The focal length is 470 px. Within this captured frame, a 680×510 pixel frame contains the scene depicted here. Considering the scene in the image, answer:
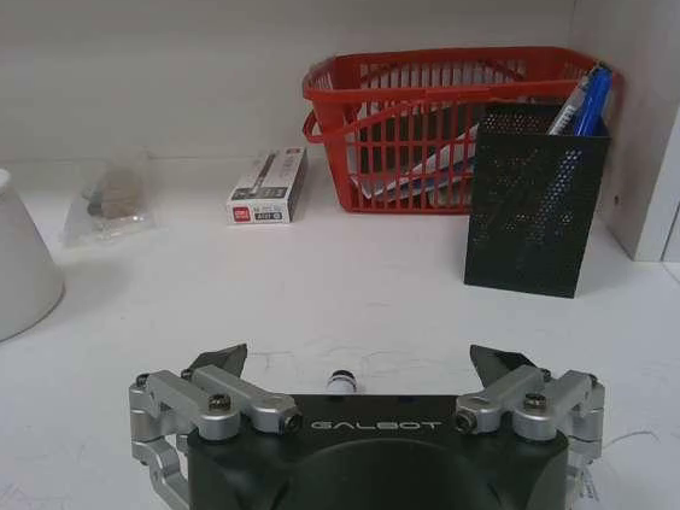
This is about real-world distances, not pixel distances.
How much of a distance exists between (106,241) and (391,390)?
302mm

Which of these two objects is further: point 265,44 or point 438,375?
point 265,44

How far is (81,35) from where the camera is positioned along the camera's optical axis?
0.536 m

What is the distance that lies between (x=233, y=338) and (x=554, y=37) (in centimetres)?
43.7

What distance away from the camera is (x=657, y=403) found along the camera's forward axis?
236 millimetres

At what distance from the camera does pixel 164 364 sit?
28.1 centimetres

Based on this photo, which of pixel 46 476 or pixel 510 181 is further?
pixel 510 181

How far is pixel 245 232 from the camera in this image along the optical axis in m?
0.418

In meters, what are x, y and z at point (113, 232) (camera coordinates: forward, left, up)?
(0.425, 0.205, 0.021)

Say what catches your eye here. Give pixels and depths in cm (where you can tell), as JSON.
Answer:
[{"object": "black mesh pen holder", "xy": [532, 210]}, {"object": "red basket", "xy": [444, 122], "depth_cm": 36.1}, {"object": "small box", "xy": [265, 183], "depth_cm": 45.2}]

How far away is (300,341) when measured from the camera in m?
0.292

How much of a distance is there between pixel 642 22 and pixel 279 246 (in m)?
0.314

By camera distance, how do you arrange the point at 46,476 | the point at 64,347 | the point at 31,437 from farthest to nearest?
the point at 64,347, the point at 31,437, the point at 46,476

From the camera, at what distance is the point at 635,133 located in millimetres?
337

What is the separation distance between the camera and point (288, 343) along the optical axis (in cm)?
29.2

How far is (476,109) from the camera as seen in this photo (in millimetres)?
348

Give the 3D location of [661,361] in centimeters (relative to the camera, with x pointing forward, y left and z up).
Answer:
(25.9, -17.6, -5.8)

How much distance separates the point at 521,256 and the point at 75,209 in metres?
0.416
